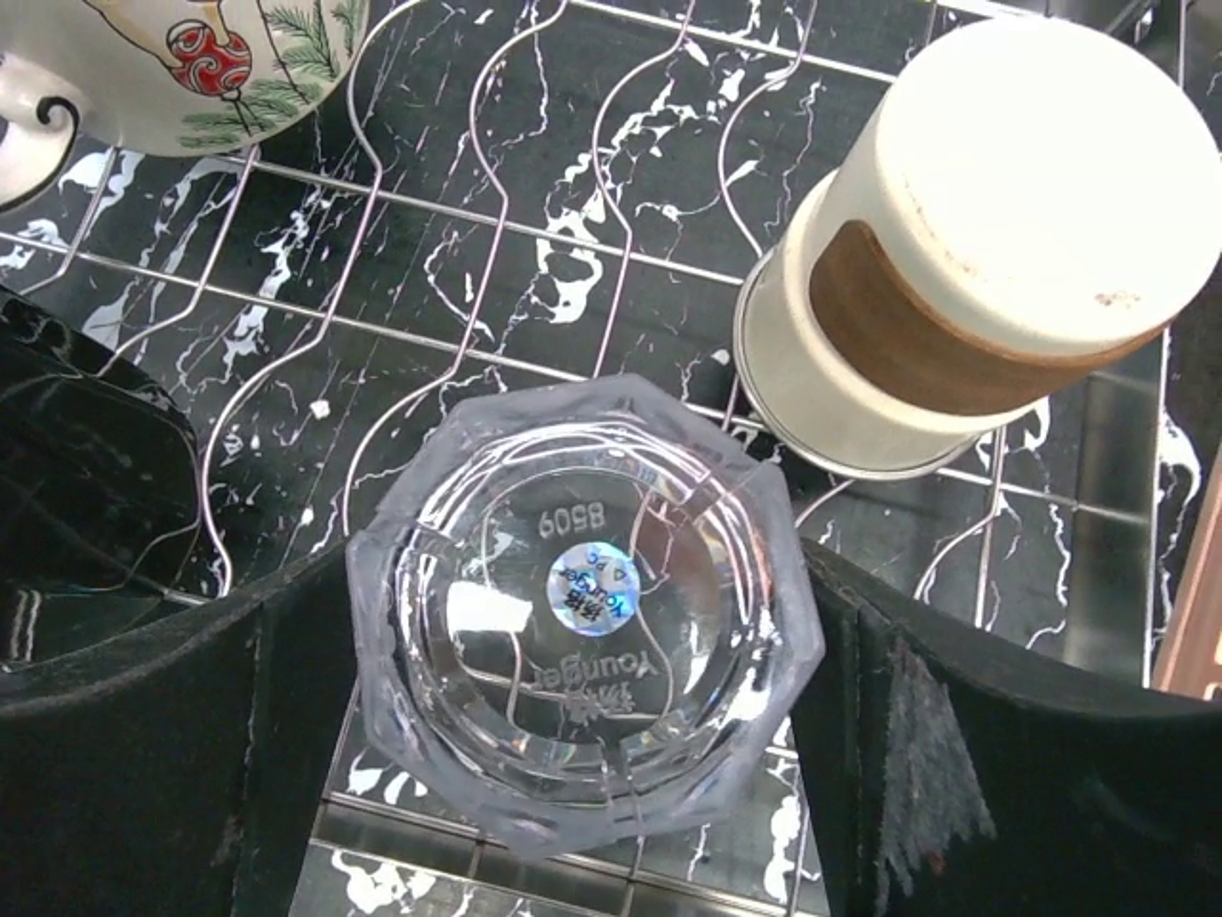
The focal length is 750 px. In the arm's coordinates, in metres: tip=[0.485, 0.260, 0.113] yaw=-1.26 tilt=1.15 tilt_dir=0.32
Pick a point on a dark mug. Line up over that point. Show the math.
Dark mug: at (77, 440)
Going straight down, the gripper lands at: (571, 550)
Gap right in the image ≈ -0.102 m
Gap up in the image ≈ 0.022 m
Image right, in the arm's axes = (cos(yaw), sin(yaw)) = (cos(-1.26), sin(-1.26)) = (0.306, -0.952)
Image up, in the arm's axes = (-sin(yaw), cos(yaw)) = (0.952, 0.306)
Move = gap right · image right + gap up · image up = -0.102 · (0.306, -0.952) + 0.022 · (0.952, 0.306) = (-0.010, 0.104) m
Target = tip + move = (0.485, 0.260) + (-0.010, 0.104) = (0.475, 0.364) m
Distance to move = √((-0.010)² + 0.104²) = 0.104 m
Lined up before moving (within 0.02 m)? 0.104 ≥ 0.02, so no
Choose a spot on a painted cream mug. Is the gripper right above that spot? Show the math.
Painted cream mug: at (191, 67)
Going straight down, the gripper lands at: (571, 550)
Gap right in the image ≈ -0.096 m
Gap up in the image ≈ 0.121 m
Image right, in the arm's axes = (cos(yaw), sin(yaw)) = (cos(-1.26), sin(-1.26)) = (0.306, -0.952)
Image up, in the arm's axes = (-sin(yaw), cos(yaw)) = (0.952, 0.306)
Move = gap right · image right + gap up · image up = -0.096 · (0.306, -0.952) + 0.121 · (0.952, 0.306) = (0.086, 0.128) m
Target = tip + move = (0.485, 0.260) + (0.086, 0.128) = (0.571, 0.388) m
Distance to move = √(0.086² + 0.128²) = 0.154 m
Lined up (within 0.02 m)? 0.154 ≥ 0.02, so no
